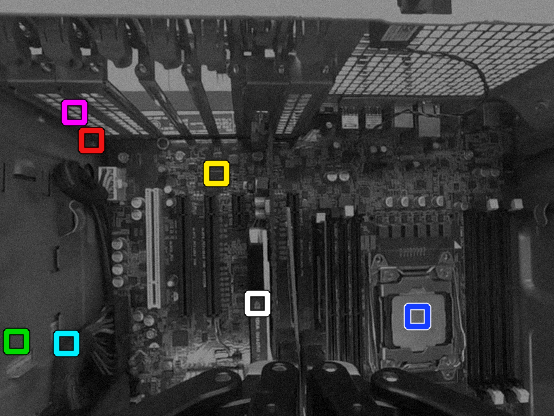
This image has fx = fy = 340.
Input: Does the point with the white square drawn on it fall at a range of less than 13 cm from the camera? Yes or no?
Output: No
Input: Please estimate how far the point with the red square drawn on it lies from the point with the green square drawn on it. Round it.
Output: About 13 cm
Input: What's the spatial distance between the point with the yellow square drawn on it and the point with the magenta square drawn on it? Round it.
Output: About 10 cm
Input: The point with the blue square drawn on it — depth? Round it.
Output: About 26 cm
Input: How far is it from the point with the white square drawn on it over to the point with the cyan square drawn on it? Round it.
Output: About 11 cm
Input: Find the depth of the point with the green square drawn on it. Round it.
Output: About 16 cm
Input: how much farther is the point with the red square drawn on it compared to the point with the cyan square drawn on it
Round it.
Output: About 4 cm
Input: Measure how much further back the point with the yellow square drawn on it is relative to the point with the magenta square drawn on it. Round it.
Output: About 7 cm
